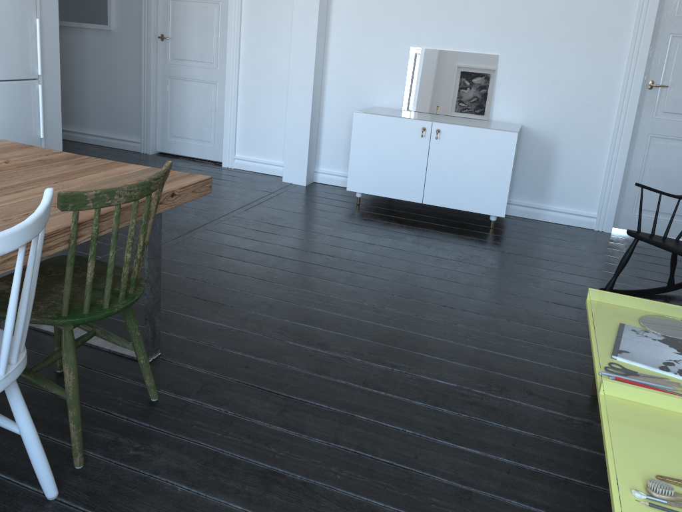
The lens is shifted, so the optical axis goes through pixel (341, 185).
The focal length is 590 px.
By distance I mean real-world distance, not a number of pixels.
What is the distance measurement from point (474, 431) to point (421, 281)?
1.27 meters

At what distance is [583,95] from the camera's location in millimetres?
4373

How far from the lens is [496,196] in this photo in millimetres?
4179

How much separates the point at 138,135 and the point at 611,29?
4.30 m

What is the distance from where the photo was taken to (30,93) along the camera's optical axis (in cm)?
391

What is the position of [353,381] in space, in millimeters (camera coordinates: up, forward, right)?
(-736, 2216, 49)

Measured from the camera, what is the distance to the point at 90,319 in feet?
5.34

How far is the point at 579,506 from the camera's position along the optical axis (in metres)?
1.70

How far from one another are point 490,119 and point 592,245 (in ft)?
4.00

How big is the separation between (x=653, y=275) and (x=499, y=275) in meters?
1.05

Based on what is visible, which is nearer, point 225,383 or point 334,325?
point 225,383

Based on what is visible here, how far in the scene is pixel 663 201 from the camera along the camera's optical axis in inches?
173

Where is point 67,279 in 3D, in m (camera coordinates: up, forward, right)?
(-0.25, 1.56, -0.73)

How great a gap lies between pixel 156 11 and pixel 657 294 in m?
4.71

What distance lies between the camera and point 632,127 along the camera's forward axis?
4279 mm

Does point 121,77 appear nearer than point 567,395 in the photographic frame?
No

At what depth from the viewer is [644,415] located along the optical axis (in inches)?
345

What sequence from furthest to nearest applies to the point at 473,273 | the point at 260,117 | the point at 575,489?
the point at 260,117 → the point at 473,273 → the point at 575,489

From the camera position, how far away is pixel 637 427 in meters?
8.74

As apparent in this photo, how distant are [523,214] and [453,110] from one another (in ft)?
3.27

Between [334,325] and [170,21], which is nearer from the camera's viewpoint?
[334,325]

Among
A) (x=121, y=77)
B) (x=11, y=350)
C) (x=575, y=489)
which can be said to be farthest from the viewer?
(x=121, y=77)

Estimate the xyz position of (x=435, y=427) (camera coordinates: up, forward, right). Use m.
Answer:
(-0.82, 1.99, 0.32)
